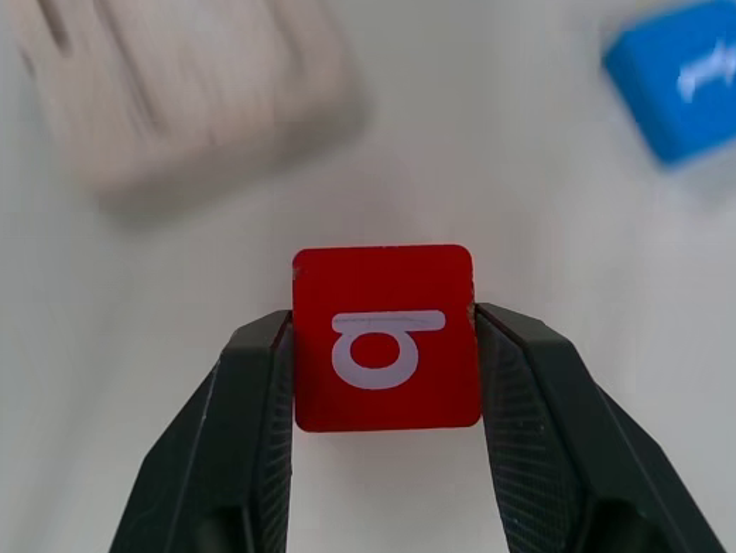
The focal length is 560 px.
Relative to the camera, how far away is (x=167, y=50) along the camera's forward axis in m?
0.124

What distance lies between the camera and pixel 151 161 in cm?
11.9

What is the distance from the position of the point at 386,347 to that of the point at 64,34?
0.101 meters

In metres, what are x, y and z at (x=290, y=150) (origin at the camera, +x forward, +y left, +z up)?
(0.123, 0.017, 0.028)

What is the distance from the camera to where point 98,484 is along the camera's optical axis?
111 millimetres

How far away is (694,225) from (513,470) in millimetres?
85

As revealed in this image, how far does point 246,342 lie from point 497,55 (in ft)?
0.309

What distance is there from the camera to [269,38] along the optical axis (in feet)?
0.412

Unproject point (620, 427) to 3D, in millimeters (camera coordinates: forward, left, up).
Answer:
(65, -29, -18)

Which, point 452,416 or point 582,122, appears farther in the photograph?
point 582,122

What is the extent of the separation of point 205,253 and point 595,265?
86 mm

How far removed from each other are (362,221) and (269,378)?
0.058 meters

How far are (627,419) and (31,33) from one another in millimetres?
139

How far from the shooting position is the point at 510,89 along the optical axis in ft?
0.433

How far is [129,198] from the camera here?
0.118m

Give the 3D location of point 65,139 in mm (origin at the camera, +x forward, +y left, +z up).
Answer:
(119, 66, 30)

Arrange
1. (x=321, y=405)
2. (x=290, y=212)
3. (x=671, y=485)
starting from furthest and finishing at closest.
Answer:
(x=290, y=212) > (x=321, y=405) > (x=671, y=485)

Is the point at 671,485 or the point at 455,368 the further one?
the point at 455,368

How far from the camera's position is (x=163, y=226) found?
0.388 feet

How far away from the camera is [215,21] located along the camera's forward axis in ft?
0.412

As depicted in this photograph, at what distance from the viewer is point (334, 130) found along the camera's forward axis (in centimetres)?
12.4

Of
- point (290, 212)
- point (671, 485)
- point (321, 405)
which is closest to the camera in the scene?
point (671, 485)

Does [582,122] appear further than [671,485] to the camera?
Yes
